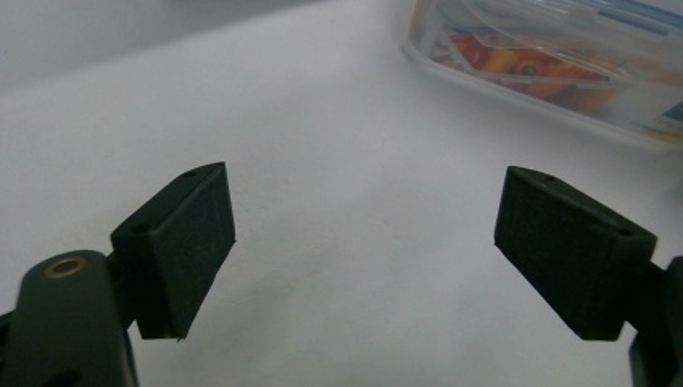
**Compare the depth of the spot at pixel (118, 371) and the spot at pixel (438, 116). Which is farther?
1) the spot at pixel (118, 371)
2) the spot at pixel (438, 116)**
2

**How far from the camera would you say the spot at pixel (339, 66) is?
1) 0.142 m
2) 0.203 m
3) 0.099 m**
2

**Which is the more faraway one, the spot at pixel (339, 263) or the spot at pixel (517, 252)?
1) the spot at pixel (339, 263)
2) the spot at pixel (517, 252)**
1

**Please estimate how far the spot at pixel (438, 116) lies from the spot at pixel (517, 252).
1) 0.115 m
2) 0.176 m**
1

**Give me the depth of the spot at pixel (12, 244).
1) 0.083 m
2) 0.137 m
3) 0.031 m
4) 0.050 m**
2

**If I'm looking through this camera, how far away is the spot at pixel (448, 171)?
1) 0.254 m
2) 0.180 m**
2

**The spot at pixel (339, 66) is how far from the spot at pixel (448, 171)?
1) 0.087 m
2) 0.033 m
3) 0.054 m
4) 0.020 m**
1

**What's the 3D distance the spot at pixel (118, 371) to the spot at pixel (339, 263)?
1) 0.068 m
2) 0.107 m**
2

